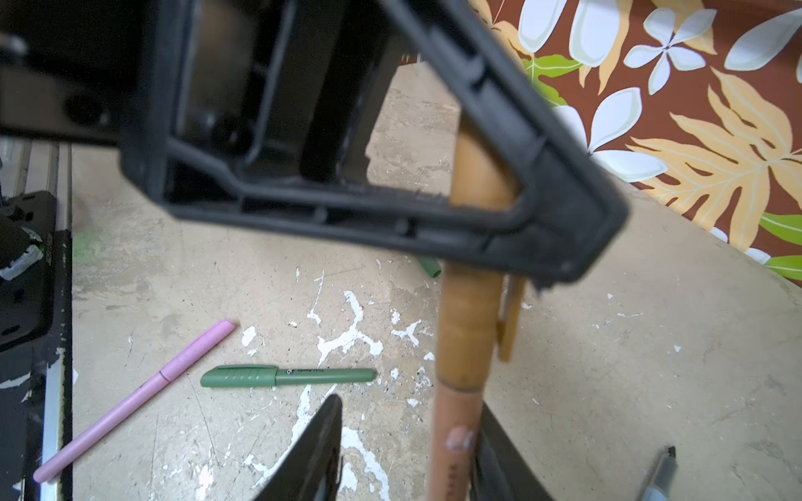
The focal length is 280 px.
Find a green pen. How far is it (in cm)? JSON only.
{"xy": [325, 376], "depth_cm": 23.6}
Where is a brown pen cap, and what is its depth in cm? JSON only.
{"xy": [466, 321], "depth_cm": 5.8}
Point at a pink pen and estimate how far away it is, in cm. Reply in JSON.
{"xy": [125, 409], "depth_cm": 21.2}
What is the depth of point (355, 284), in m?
0.301
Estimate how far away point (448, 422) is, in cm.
6.6
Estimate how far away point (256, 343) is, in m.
0.257
